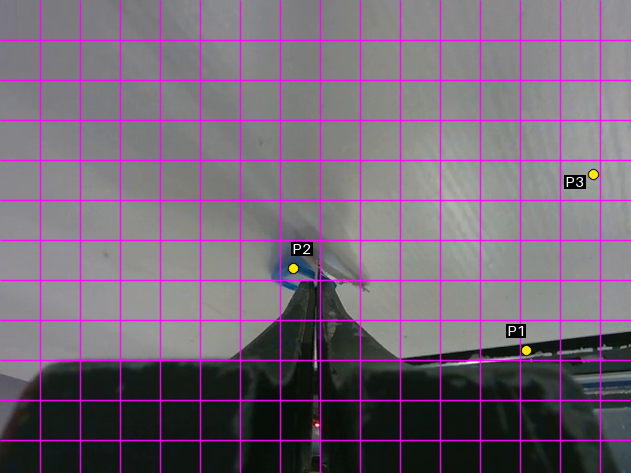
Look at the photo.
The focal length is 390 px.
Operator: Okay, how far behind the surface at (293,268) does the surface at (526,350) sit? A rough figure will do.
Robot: Around 5 centimeters.
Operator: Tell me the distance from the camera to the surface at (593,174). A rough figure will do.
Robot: Around 12 centimeters.
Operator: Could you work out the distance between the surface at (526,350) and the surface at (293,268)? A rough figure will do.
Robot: Around 16 centimeters.
